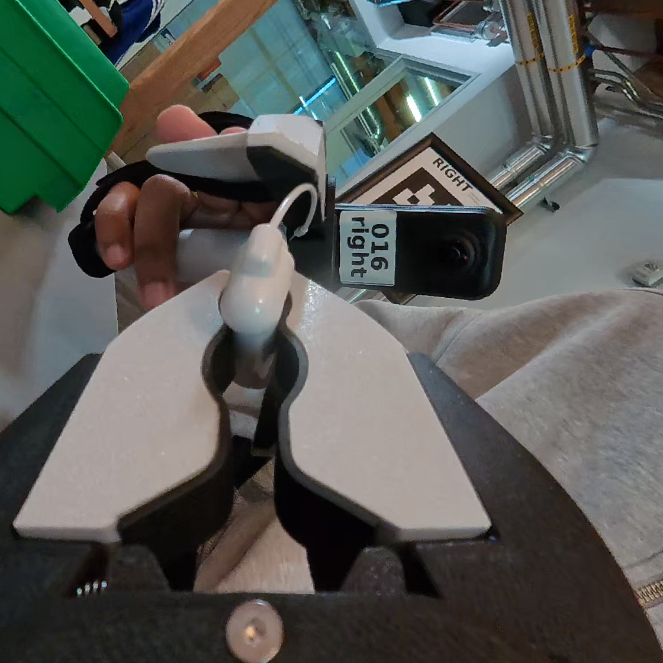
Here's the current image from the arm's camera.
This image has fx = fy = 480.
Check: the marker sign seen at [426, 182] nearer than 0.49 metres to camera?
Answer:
no
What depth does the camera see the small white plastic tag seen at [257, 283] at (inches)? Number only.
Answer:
4.0
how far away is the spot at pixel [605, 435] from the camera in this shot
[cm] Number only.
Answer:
32.3
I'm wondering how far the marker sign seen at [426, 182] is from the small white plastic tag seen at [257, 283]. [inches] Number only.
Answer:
36.5
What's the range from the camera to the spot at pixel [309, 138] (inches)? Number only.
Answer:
5.2
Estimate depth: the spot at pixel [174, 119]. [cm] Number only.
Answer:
17.4
